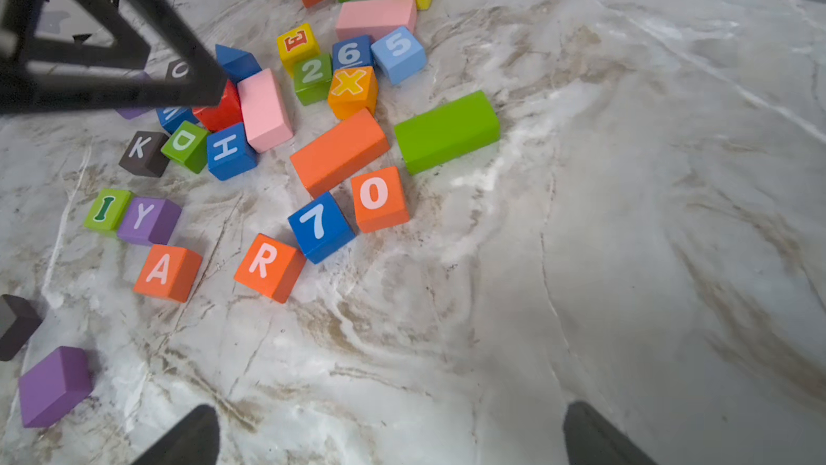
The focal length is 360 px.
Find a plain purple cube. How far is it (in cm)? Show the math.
Pixel: (57, 386)
Edges: (35, 364), (70, 410)
Size in the image = √((70 - 35)² + (410 - 364)²) = 58 px
True size ≈ 3.4 cm
Depth = focal length · true size / size in the image = 360 · 3.4 / 58 = 21.1 cm
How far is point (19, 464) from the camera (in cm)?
20.5
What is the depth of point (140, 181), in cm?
27.8
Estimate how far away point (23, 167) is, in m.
0.32
